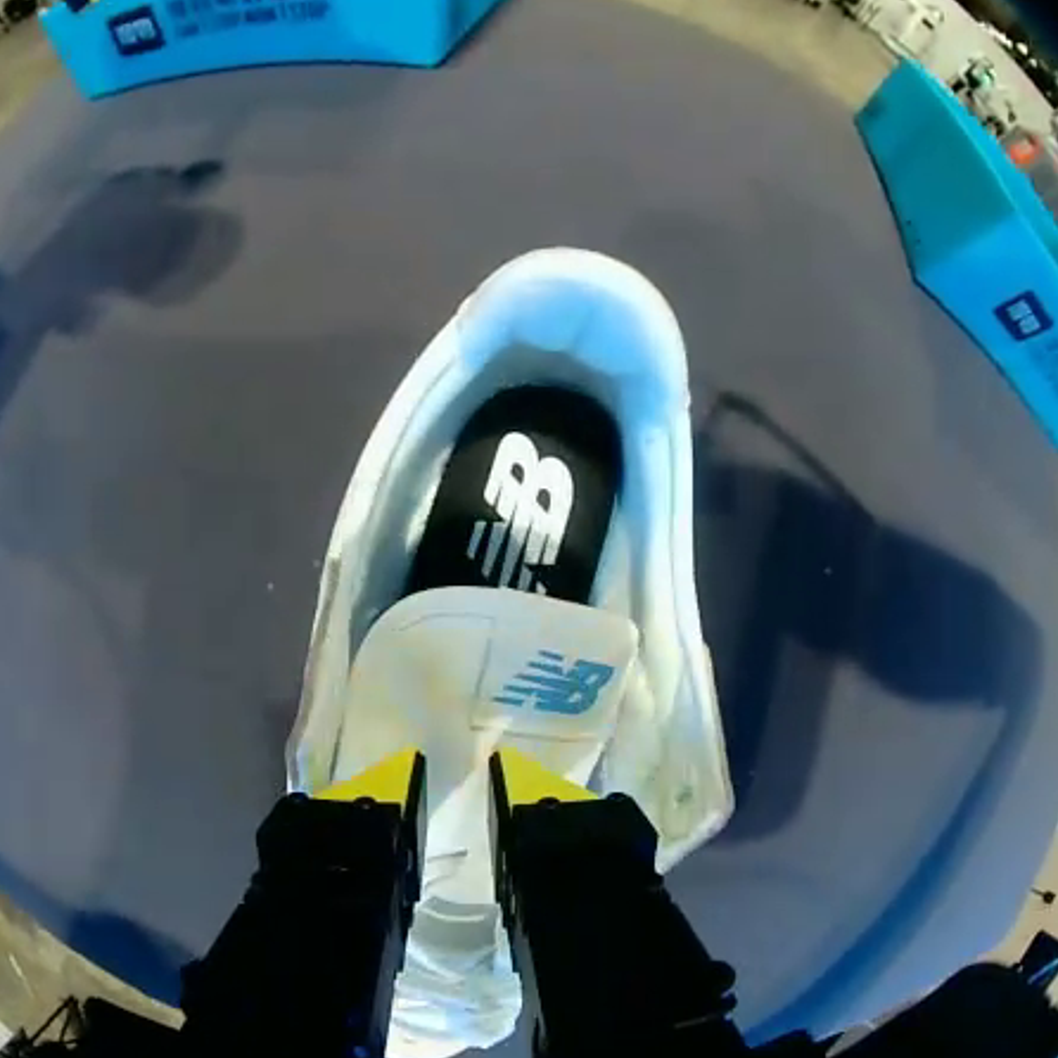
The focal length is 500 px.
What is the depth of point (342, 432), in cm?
19.9
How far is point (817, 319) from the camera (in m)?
0.215
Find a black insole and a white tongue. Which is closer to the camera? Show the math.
Black insole: pixel (525, 504), depth ≈ 13.1 cm
White tongue: pixel (461, 670), depth ≈ 10.8 cm
Comparison: 10.8 < 13.1
Answer: white tongue
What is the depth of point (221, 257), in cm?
20.2
